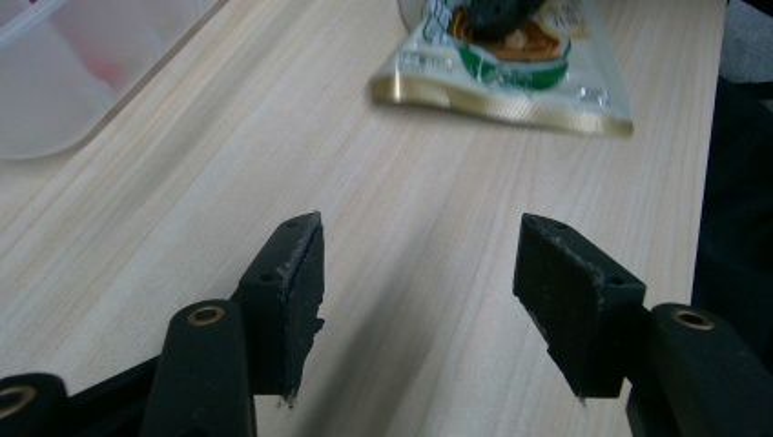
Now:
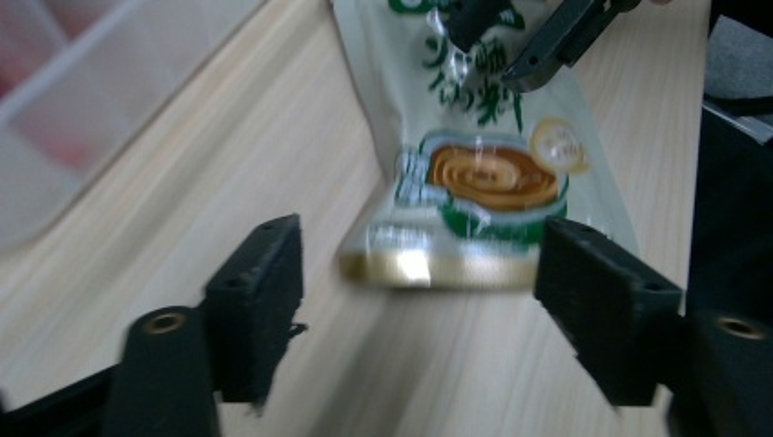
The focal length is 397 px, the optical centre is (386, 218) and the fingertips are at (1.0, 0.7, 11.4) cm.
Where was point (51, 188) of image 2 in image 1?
[89, 99]
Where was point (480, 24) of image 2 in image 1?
out of view
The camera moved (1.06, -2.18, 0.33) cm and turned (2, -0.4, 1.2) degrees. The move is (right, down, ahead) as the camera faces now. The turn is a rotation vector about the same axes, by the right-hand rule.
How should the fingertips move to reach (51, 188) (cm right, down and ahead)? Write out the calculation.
Match in image 1: (89, 99)
Lens distortion: small
Corrected for the turn = (89, 99) rotated by (-2, 0.4, -1.2) degrees = (94, 121)
Disparity in y = 121 − 188 = -67 px
Pixels from centre = 121 − 218 = -97 px
Depth = (focal length × move down − pixels from centre × move ahead) / disparity = (397 × (-2.18) − (-97) × 0.33) / (-67) = (-865.46 − (-32.01)) / (-67) = -833.45 / (-67) = 12.4 cm
Right of the camera ≈ -10.6 cm
Down from the camera ≈ -1.0 cm
Offset = (right, down, depth) − fingertips = (-10.6, -1.0, 12.4) − (1.0, 0.7, 11.4) = (-11.6, -1.7, 1.0) cm
Between the fingers? no
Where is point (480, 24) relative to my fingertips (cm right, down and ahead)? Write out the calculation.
Match in image 1: out of view, so can't triangulate
Estimated depth ≈ 15.3 cm
Right of the camera = (x − centre x) × depth / focal length = (480 − 386) × 15.3 / 397 = 3.6 cm
Down from the camera = (y − centre y) × depth / focal length = (24 − 218) × 15.3 / 397 = -7.5 cm
Offset = (right, down, depth) − fingertips = (3.6, -7.5, 15.3) − (1.0, 0.7, 11.4) = (2.6, -8.2, 3.9) cm
Between the fingers? no
